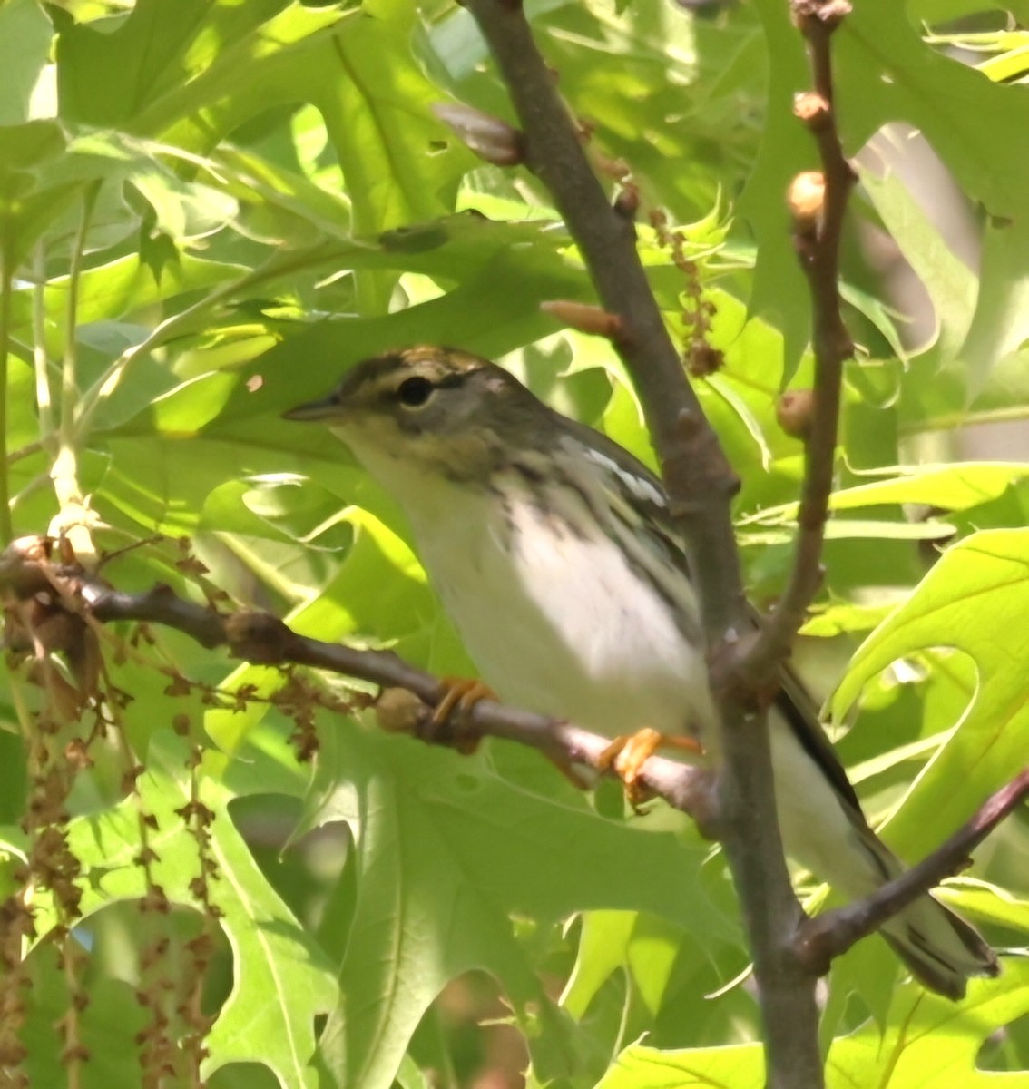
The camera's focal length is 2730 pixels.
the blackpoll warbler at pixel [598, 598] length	12 cm
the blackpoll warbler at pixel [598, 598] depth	38 cm
